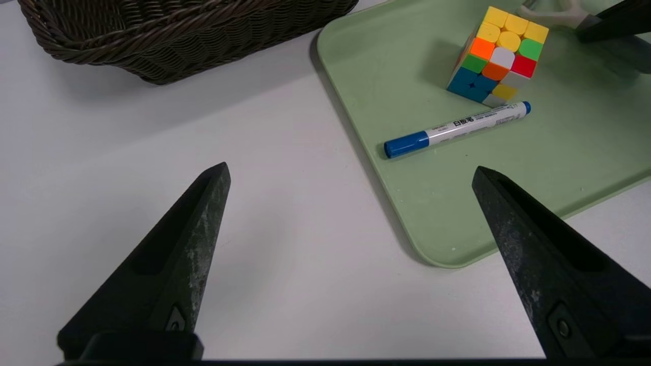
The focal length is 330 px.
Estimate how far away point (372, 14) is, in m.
0.348
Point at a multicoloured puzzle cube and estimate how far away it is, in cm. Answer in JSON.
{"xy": [500, 54], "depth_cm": 27.2}
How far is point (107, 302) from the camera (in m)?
0.065
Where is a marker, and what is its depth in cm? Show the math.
Position in the image: (509, 112)
Endpoints: (385, 151), (530, 106)
Size in the image = sqrt((530 - 385)**2 + (151 - 106)**2) = 152 px
Actual size ~ 14.5 cm
Distance from the camera = focal length * actual size / size in the image = 330 * 14.5 / 152 = 31.5 cm
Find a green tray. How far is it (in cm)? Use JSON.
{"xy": [572, 153], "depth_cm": 30.8}
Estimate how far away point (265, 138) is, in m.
0.313
